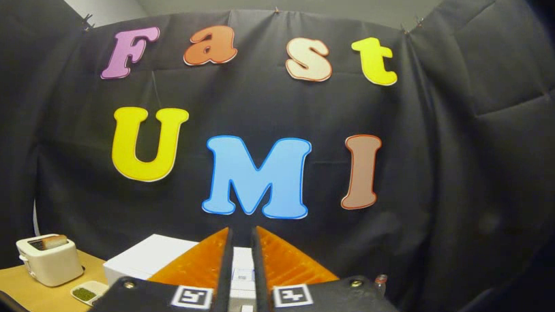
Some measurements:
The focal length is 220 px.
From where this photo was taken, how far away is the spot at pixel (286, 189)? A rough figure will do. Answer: 0.69 meters
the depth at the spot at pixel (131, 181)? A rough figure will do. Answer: 0.65 meters
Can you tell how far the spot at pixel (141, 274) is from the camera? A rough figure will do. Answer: 0.32 meters
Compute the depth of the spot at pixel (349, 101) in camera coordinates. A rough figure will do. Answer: 0.76 meters
